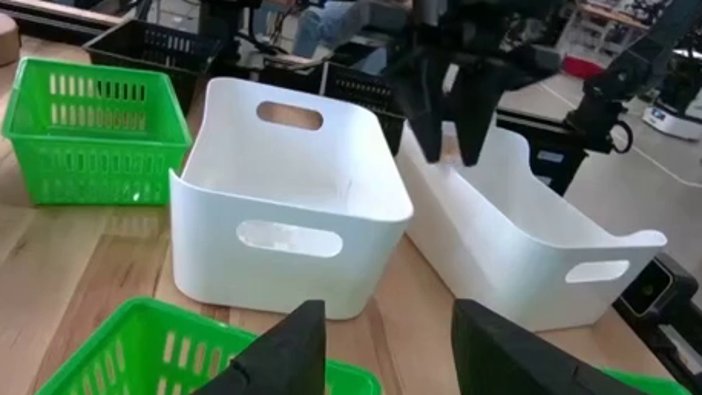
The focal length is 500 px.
- The white basket near x=259, y=170 left or right of gripper?
- left
- Judging by the camera view, is the green basket near x=160, y=348 within 100 mm of the gripper's fingertips, straight-line?
- no
- Destination is the white basket near x=259, y=170. Moving the green basket near x=160, y=348 there: closer to the camera or farther from the camera?
- farther
- Say whether the green basket near x=160, y=348 appears up or down from the white basket near x=259, y=170 in the image.
- down
